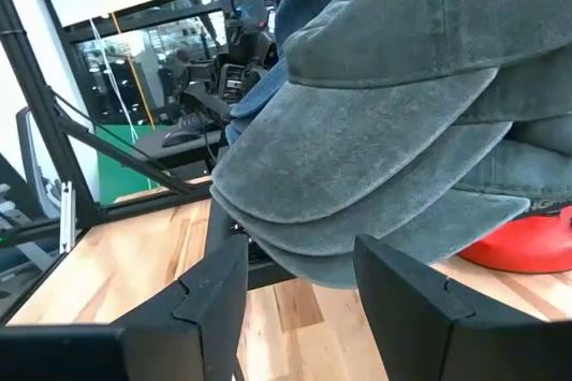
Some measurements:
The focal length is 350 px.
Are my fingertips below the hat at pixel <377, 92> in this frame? Yep.
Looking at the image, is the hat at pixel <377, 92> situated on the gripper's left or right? It's right for the hat at pixel <377, 92>.
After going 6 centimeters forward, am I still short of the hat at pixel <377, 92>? yep
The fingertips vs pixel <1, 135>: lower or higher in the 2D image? In the 2D image, the fingertips appear lower than pixel <1, 135>.
